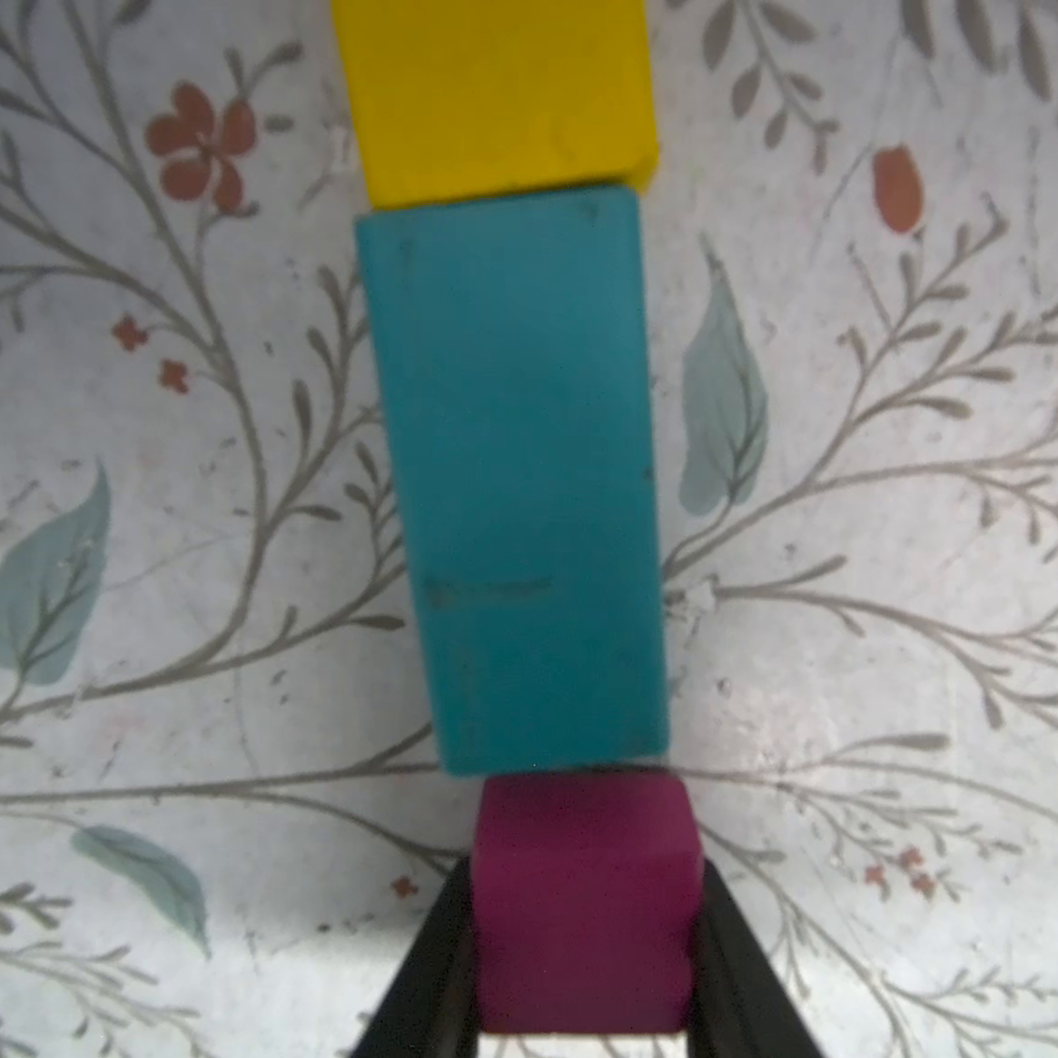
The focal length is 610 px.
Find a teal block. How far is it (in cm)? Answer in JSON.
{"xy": [501, 285], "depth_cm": 6.2}
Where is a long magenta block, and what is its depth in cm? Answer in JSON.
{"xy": [587, 865], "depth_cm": 7.6}
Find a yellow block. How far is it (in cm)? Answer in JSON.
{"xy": [496, 93], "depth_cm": 5.8}
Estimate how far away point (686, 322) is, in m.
0.08
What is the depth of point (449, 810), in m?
0.09
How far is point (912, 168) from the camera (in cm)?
7.4
